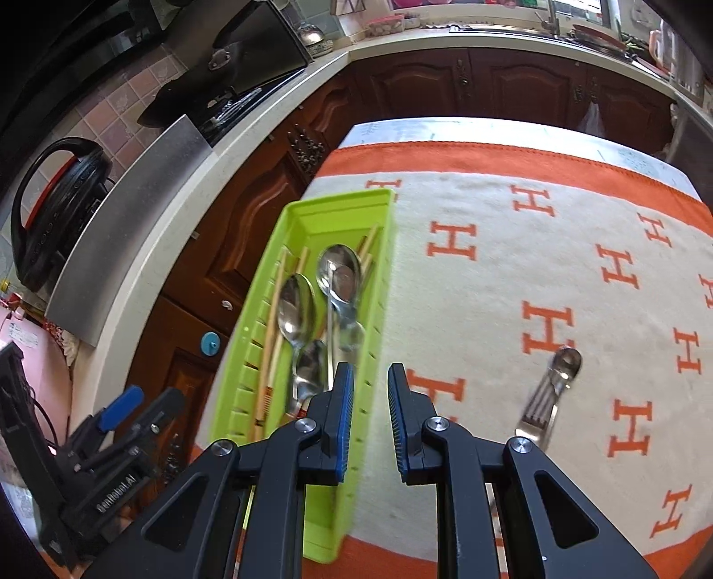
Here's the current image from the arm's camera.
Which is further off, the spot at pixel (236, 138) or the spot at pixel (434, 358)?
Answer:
The spot at pixel (236, 138)
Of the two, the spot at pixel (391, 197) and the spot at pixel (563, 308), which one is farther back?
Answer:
The spot at pixel (391, 197)
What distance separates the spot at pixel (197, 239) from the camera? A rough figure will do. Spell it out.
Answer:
Three hundred twenty-five millimetres
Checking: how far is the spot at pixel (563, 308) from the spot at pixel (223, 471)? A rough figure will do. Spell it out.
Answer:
Two hundred forty-two millimetres
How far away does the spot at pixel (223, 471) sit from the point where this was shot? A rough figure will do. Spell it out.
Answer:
Fifty-seven millimetres
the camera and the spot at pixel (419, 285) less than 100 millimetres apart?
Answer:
No
